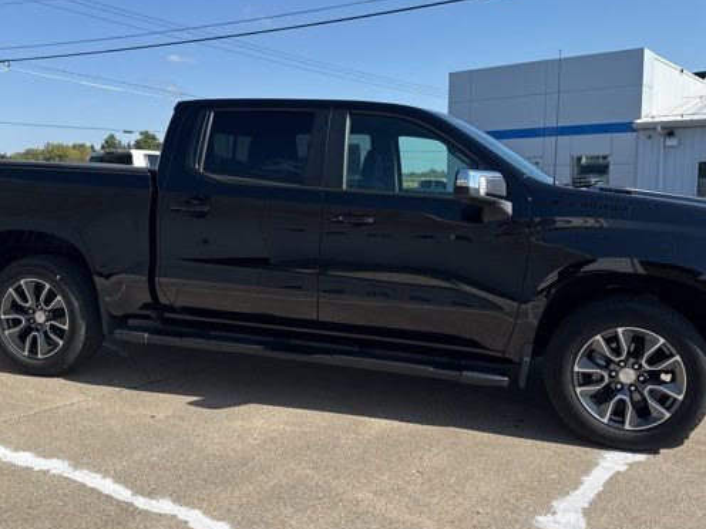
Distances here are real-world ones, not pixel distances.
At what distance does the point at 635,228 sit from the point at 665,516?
1.52 metres

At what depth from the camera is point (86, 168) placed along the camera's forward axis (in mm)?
5161

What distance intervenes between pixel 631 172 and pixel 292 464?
65.9 ft

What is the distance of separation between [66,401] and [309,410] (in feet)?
5.43

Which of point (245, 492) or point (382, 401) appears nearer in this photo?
point (245, 492)

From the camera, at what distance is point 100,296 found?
17.0 ft

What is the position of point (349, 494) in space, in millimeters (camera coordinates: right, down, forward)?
(-18, 1126, 3559)

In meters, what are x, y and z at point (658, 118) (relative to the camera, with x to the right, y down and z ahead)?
(8.90, -4.26, 20.84)

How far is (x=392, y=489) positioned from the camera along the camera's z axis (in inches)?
142

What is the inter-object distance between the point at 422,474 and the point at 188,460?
4.13 ft

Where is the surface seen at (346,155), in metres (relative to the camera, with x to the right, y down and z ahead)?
(-0.04, -0.70, 4.60)

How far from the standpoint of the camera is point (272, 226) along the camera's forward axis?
4.65 m

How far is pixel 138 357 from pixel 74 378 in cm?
71

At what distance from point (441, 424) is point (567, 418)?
767mm

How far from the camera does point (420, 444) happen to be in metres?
4.22

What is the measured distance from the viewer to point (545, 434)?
4.44 m

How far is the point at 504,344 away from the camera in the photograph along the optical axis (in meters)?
4.32

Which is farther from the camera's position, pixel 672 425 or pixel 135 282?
pixel 135 282

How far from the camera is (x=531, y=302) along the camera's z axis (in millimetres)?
4196

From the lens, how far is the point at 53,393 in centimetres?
507

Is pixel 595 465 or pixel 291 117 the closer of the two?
pixel 595 465
